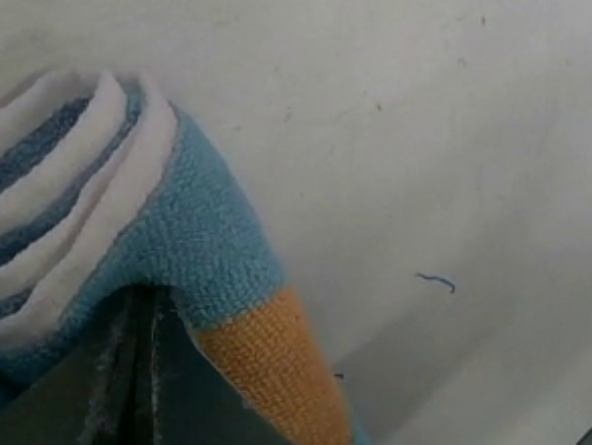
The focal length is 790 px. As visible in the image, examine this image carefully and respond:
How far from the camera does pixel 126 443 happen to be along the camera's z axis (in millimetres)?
81

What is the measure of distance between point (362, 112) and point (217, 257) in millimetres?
75

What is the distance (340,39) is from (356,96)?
17mm

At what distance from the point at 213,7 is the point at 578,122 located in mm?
167

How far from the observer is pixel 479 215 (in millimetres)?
257

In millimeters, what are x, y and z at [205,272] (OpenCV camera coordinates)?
(-17, 9, 143)

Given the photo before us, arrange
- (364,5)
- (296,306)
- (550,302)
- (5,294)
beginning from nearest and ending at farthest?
(5,294) < (296,306) < (364,5) < (550,302)

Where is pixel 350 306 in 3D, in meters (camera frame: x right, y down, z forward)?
(0.014, 0.023, 0.224)

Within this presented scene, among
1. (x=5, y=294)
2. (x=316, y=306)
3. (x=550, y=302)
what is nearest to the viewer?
(x=5, y=294)

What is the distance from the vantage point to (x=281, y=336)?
0.510ft

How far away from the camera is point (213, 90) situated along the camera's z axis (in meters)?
0.167

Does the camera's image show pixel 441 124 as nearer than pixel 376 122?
No

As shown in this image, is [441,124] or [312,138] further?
[441,124]

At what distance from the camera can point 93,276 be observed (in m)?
0.129

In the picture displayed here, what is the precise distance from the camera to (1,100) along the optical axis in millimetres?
134

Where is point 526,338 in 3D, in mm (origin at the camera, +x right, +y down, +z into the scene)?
(83, 42, 304)

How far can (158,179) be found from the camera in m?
0.135

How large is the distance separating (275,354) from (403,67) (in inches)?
3.60

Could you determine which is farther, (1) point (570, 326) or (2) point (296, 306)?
(1) point (570, 326)

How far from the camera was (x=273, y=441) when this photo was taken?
0.262 feet

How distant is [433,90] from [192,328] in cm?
10.9

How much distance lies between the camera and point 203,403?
9.0cm
